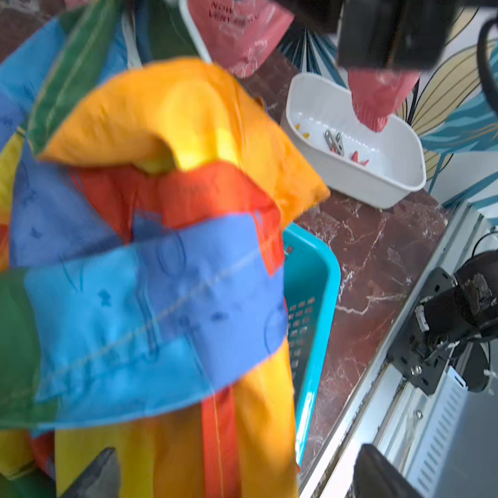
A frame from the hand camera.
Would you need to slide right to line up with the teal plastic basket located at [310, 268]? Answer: Yes
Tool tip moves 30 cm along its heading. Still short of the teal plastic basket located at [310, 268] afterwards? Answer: No
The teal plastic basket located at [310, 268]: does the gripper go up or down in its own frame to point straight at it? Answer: Down
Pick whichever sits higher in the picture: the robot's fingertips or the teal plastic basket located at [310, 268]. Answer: The teal plastic basket located at [310, 268]
